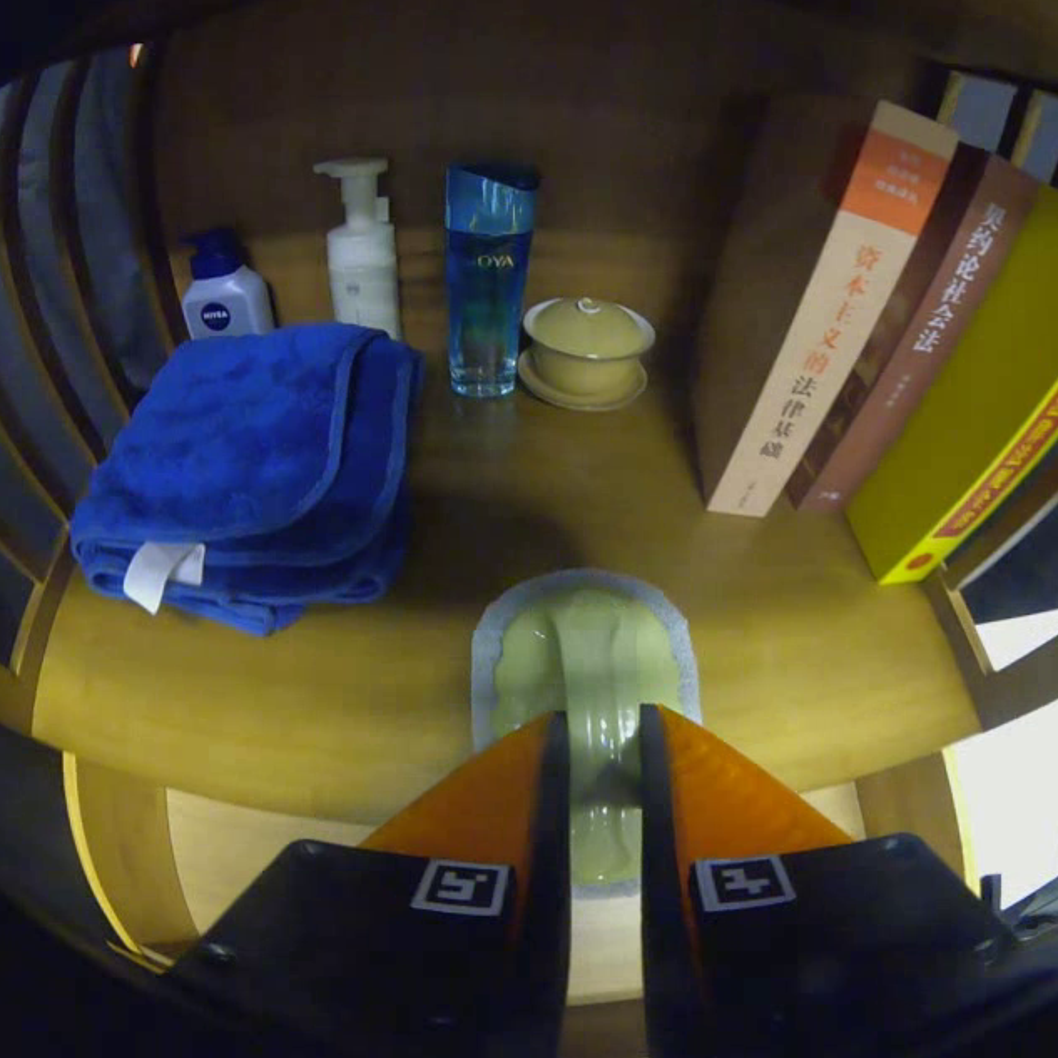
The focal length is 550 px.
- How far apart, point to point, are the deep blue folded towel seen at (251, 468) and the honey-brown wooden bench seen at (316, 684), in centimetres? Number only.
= 11.1
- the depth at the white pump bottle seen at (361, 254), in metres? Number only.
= 0.269
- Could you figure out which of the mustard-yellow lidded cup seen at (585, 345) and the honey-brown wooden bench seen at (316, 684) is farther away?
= mustard-yellow lidded cup
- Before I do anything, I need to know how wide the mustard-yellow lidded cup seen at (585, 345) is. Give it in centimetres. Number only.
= 7.0
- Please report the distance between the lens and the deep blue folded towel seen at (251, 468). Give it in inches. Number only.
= 7.9
